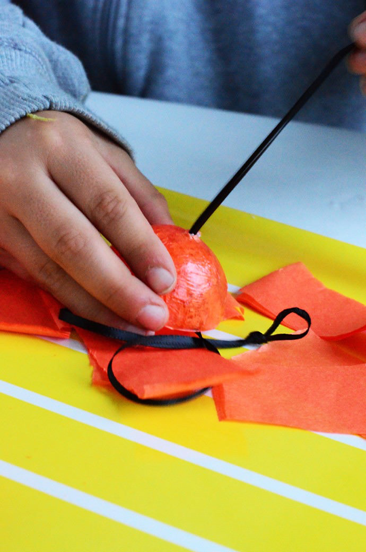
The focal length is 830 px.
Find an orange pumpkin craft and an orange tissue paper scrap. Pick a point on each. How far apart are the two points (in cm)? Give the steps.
Orange pumpkin craft: pixel (195, 284), depth: about 35.6 cm
Orange tissue paper scrap: pixel (157, 367), depth: about 33.7 cm
Difference across the image: about 3.8 cm
Depth difference = 35.6 - 33.7 = 1.9 cm
Straight-line distance = sqrt(difference across the image^2 + depth difference^2) = sqrt(3.8^2 + 1.9^2) = 4.2 cm
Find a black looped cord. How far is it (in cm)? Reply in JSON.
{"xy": [180, 344], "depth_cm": 35.0}
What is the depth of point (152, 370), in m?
0.335
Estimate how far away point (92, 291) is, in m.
0.347
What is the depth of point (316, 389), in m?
0.342
